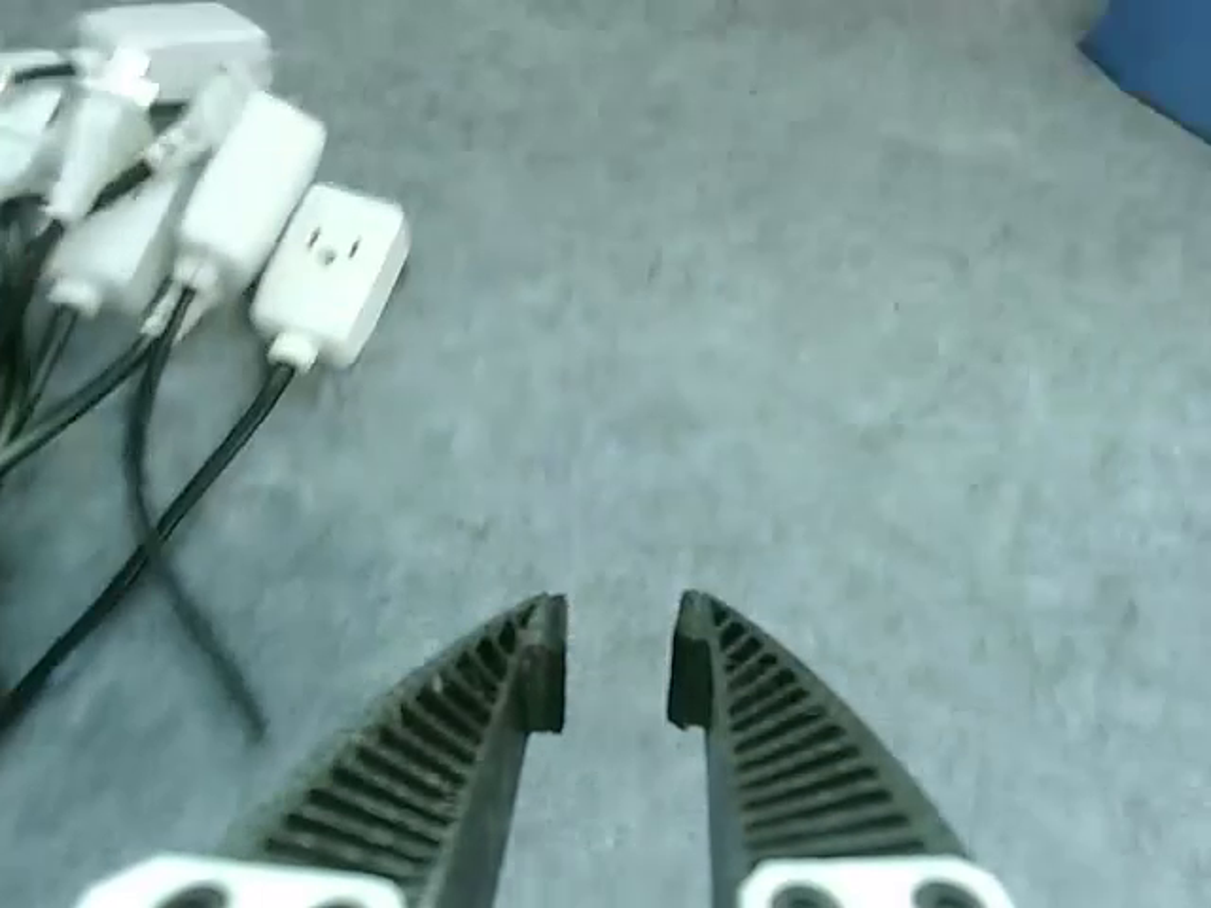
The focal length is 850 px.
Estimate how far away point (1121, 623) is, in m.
0.25
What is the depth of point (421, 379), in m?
0.24
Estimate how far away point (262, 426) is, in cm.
22.6
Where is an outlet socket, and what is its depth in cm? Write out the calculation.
Location: (335, 271)
Edge pixels: (302, 338), (367, 195)
Apparent size = sqrt((367 - 302)**2 + (338 - 195)**2) = 157 px
Physical size ~ 4.4 cm
Distance = focal length * physical size / apparent size = 850 * 4.4 / 157 = 23.8 cm
